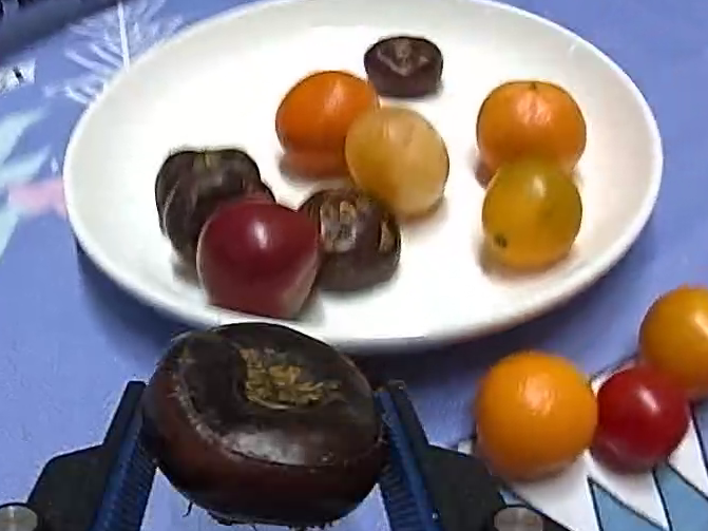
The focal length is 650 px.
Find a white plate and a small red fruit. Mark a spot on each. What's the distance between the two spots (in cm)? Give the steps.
White plate: pixel (210, 87), depth ≈ 34.0 cm
Small red fruit: pixel (257, 253), depth ≈ 19.4 cm
Offset in the image plane ≈ 9.0 cm
Depth offset = 34.0 − 19.4 = 14.6 cm
Distance = √(offset in the image plane² + depth offset²) = √(9.0² + 14.6²) = 17.2 cm
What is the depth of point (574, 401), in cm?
15.9
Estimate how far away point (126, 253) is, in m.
0.236
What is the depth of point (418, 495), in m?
0.087
